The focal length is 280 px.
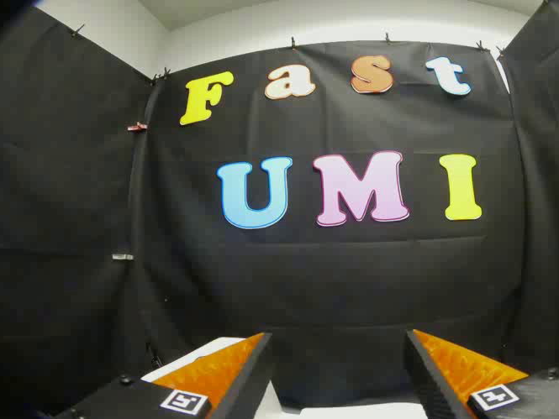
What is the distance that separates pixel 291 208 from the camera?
108.2 centimetres

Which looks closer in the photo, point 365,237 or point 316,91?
point 365,237

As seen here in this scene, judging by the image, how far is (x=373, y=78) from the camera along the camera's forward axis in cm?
116.7

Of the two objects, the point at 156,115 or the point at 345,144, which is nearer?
the point at 345,144

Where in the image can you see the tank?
[190, 355]

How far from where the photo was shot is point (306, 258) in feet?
3.348

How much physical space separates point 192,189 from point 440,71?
141.2 cm

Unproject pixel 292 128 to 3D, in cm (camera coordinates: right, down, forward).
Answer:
(4.8, -41.8, 118.8)

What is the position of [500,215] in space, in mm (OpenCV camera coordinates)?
(883, 19, 854)

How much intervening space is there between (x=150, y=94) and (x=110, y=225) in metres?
1.069

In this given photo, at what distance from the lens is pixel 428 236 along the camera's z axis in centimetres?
91.8

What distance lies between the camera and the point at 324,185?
1.074 meters

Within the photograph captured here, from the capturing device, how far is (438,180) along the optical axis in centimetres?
96.1

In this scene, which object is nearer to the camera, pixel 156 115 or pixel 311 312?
pixel 311 312

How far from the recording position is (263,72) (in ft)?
4.451

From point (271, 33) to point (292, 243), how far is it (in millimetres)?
1706

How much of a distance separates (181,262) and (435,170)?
1.187 m

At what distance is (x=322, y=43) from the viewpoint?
133.2 cm
